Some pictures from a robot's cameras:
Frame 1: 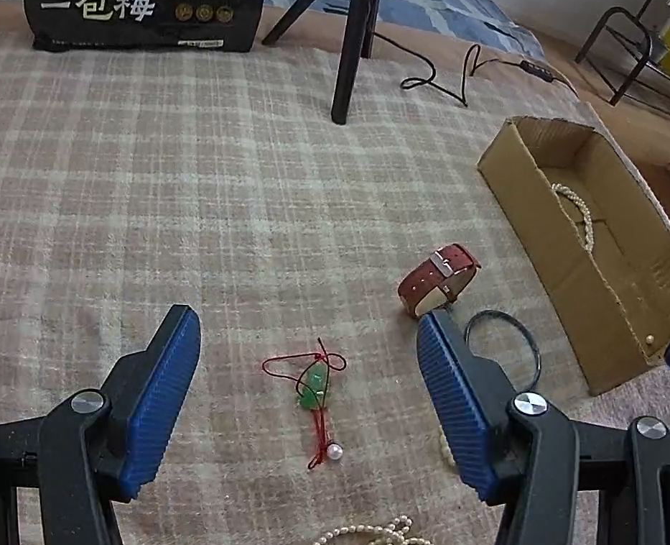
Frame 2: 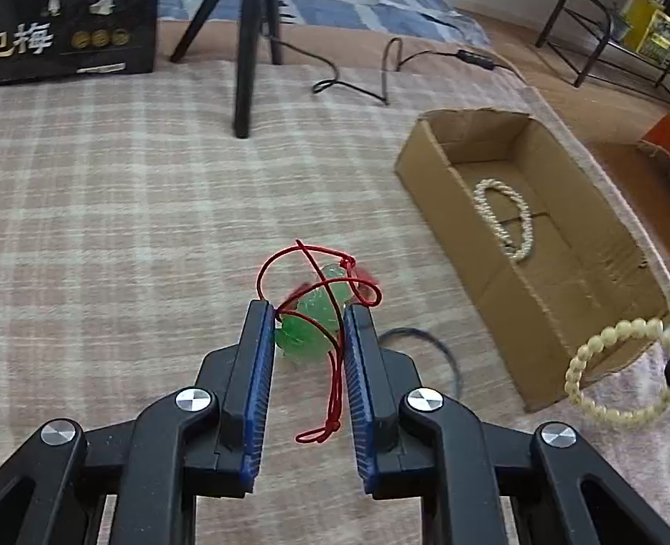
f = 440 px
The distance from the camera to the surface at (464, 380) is 0.301 meters.
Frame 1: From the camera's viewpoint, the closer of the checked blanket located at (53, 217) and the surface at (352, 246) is the checked blanket located at (53, 217).
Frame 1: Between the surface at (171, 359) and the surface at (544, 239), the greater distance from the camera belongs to the surface at (544, 239).
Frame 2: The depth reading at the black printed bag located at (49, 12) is 0.287 meters.
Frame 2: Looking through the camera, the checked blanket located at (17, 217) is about 0.258 meters away.
